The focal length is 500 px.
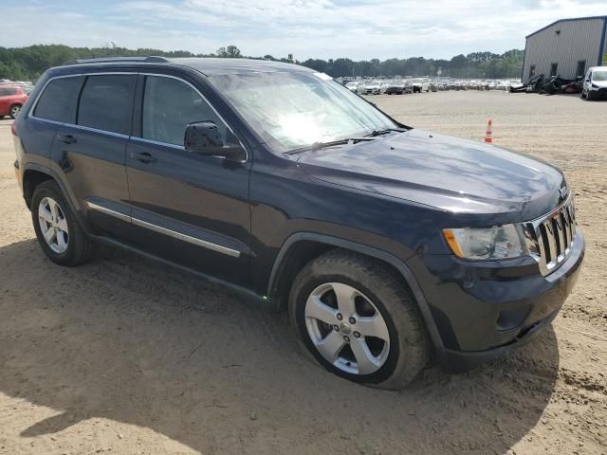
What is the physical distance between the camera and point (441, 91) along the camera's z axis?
60469 millimetres

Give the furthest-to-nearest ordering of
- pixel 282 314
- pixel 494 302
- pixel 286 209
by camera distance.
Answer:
pixel 282 314 > pixel 286 209 > pixel 494 302

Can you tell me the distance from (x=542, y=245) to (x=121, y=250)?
10.0ft

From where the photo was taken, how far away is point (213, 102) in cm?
326

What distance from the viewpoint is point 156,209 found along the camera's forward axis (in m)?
3.56

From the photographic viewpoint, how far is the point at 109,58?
439cm

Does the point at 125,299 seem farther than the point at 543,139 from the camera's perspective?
No

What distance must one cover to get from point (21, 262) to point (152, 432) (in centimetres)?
308

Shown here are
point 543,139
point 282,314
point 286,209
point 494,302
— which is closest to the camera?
point 494,302

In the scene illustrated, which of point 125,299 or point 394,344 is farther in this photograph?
point 125,299

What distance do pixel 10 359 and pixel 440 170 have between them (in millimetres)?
2985

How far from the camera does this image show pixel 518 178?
2918mm

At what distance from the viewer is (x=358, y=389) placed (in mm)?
2902

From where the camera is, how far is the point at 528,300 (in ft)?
8.15

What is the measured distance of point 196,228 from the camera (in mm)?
3338

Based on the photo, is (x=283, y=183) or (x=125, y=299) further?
(x=125, y=299)

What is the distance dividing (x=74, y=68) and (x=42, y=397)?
9.32 feet

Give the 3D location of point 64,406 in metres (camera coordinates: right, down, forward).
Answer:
(-1.34, 1.00, 2.81)

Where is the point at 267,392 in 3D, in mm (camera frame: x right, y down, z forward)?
(-207, 961, 2904)

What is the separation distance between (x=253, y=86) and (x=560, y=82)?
38.8m

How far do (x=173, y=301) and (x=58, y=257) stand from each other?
1423 millimetres

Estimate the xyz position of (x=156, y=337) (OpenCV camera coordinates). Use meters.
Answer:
(-1.03, 0.77, 3.50)

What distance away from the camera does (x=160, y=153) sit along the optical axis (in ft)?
11.4
